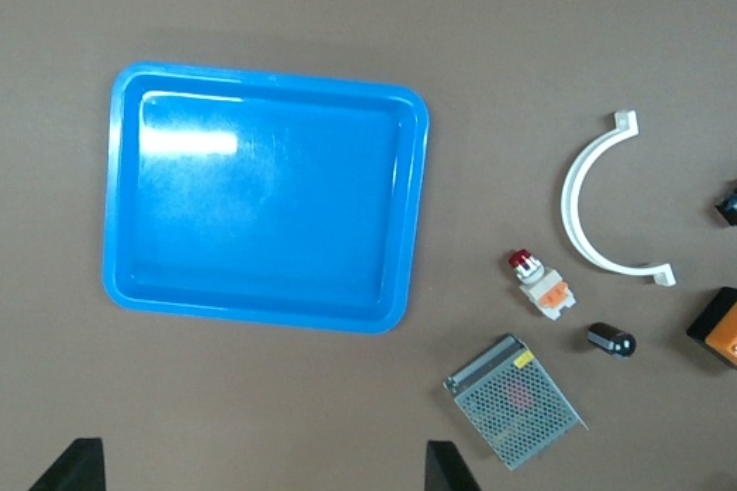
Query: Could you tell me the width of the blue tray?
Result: 33.4 centimeters
